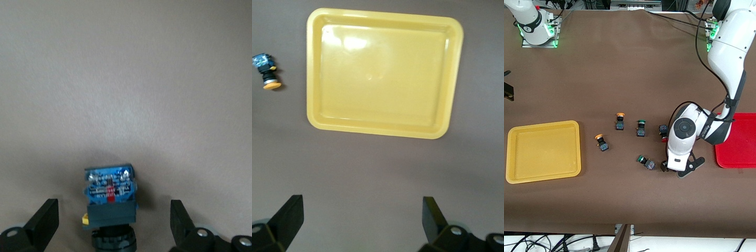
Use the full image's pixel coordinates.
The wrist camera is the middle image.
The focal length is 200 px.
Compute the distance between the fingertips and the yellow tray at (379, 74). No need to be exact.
0.37 metres
